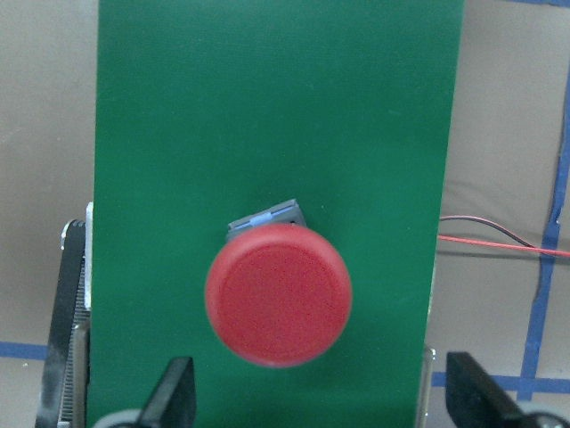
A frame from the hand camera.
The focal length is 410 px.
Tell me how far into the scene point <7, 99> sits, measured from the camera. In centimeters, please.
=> 24.0
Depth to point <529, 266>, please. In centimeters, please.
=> 25.6
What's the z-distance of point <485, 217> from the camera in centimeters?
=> 25.2
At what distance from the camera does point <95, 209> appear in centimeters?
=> 17.5
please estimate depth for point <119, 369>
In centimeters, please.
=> 18.4
